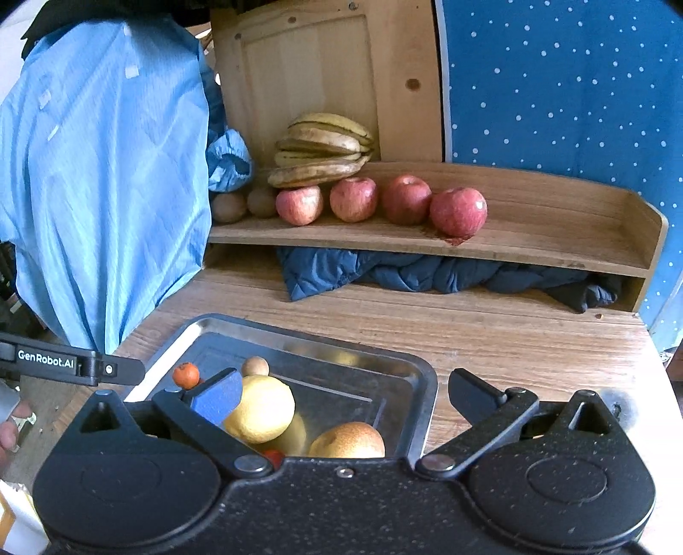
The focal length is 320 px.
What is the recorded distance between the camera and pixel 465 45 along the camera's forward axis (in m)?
0.287

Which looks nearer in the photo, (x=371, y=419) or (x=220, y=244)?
(x=371, y=419)

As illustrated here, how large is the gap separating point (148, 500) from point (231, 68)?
1.868 feet

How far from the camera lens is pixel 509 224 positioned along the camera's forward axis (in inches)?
14.93

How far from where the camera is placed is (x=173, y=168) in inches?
15.98

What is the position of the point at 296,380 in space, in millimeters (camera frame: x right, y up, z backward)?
(-48, -84, -302)

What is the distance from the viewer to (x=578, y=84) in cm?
25.5

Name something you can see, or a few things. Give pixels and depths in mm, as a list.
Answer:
- shelf [533, 243]: 337 mm

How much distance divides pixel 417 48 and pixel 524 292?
1.144 ft

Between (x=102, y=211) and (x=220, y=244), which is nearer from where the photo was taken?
(x=102, y=211)

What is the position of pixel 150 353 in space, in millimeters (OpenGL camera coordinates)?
(-249, -76, -348)

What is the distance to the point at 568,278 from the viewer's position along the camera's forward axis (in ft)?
1.080

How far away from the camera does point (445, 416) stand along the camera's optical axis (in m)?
0.251

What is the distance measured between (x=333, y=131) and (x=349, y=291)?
0.705ft

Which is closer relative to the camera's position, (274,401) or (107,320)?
(274,401)

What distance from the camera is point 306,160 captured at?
39.9 centimetres

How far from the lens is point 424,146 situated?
39.8cm

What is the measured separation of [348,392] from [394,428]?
0.057 m
